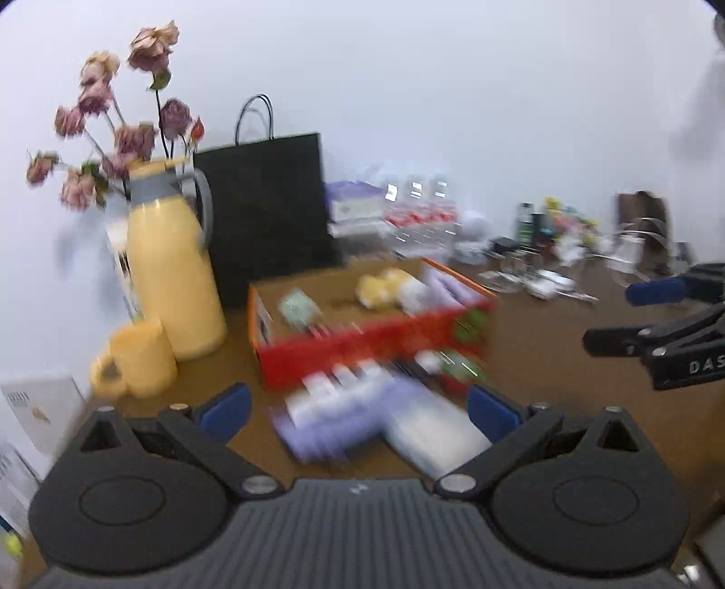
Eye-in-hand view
- Tell which is farther away: the green packet located at [297, 309] or the red box located at [333, 351].
- the green packet
- Tell which is farther away: the spot at pixel [222, 279] or the spot at pixel [518, 173].
- the spot at pixel [518, 173]
- Tell which is farther away: the spot at pixel [417, 373] or the spot at pixel [472, 109].
- the spot at pixel [472, 109]
- Tell which is farther away: the spot at pixel [241, 282] or the spot at pixel [425, 212].
- the spot at pixel [425, 212]
- So how far is the red box located at [333, 351] from the green packet located at [297, 309]? A rough figure will do.
- approx. 17 cm
